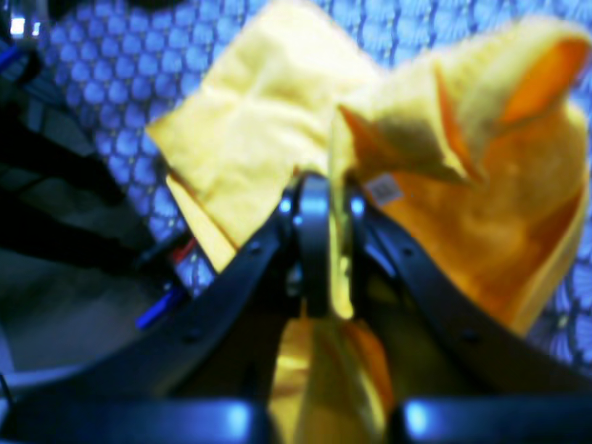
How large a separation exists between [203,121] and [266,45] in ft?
0.253

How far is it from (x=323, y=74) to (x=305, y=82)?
1.4 cm

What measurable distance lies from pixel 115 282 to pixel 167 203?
1069 mm

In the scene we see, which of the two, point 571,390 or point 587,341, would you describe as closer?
point 571,390

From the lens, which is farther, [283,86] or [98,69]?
[98,69]

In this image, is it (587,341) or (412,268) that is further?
(587,341)

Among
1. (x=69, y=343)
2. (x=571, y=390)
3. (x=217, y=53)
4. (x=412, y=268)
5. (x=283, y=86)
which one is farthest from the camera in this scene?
(x=69, y=343)

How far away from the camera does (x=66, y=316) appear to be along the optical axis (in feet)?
4.069

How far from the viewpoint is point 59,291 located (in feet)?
4.187

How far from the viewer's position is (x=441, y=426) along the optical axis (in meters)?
0.036

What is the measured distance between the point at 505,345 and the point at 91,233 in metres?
1.250

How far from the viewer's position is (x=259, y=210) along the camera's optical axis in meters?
0.250

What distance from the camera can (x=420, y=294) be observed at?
0.067 metres

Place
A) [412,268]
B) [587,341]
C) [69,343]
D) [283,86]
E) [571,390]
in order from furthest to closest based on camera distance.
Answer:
[69,343] > [283,86] > [587,341] > [412,268] > [571,390]

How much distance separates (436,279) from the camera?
0.071 meters

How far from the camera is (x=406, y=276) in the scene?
72 mm

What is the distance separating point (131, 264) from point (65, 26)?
37.11 inches

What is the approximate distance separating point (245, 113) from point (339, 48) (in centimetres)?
8.9

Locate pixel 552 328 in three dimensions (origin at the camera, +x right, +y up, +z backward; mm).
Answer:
(148, -62, -179)

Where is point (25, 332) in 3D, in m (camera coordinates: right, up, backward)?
(-0.937, -0.385, -1.279)

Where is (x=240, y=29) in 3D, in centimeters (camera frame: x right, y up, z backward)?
(-4.9, 17.4, -31.3)

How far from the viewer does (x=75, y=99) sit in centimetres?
36.2

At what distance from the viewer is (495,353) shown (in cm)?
5.1
